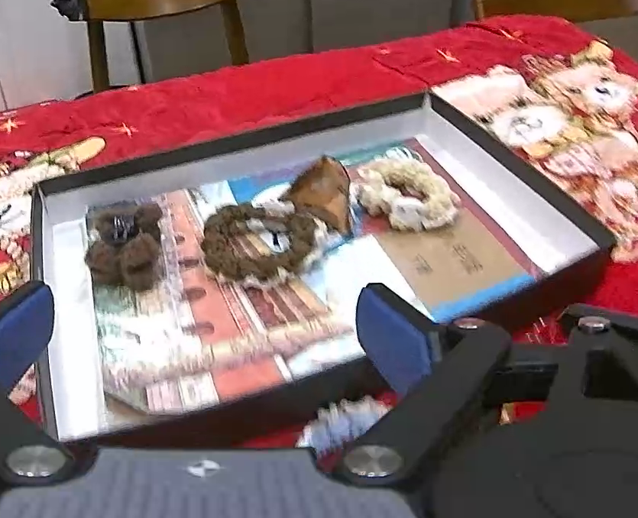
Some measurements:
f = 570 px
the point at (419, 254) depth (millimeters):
363
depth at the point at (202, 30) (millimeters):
1348
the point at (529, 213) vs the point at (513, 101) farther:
point at (513, 101)
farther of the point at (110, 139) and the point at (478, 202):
point at (110, 139)
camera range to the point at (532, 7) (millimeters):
827
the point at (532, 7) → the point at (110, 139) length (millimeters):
710
